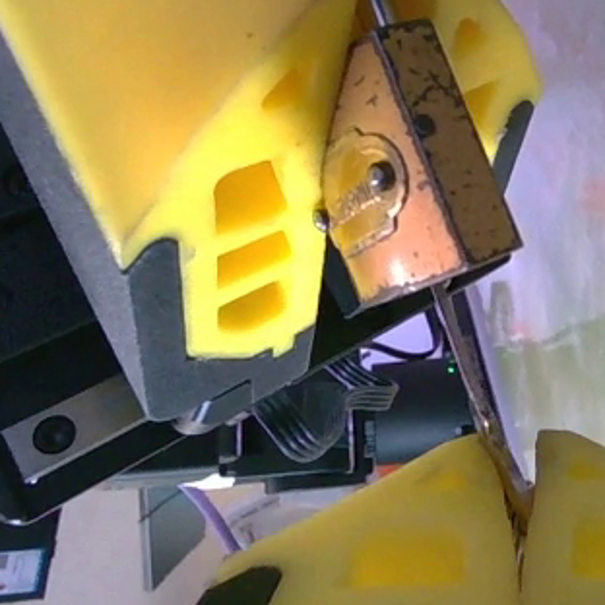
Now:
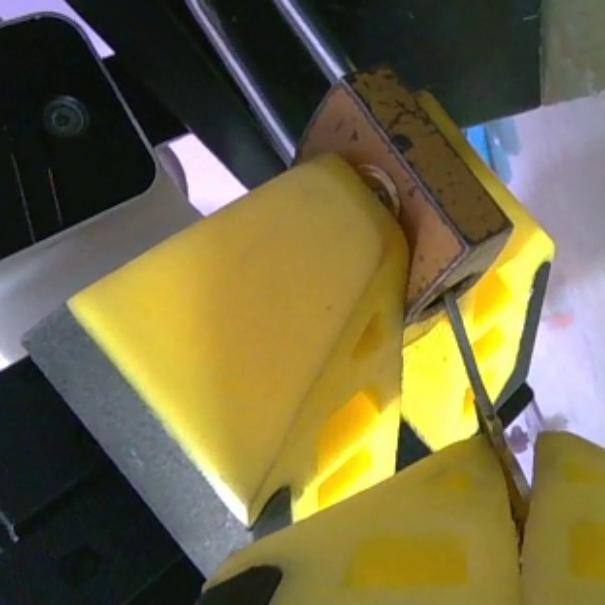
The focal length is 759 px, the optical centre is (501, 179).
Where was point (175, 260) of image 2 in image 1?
moved
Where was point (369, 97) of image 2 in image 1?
moved
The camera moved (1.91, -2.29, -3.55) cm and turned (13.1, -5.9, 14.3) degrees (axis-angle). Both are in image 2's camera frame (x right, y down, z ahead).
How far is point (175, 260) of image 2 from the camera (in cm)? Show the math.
In image 1: it moved, so can't triangulate
Depth by eye ≈ 8.6 cm
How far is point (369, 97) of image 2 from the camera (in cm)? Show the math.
In image 1: it moved, so can't triangulate
Depth by eye ≈ 8.7 cm
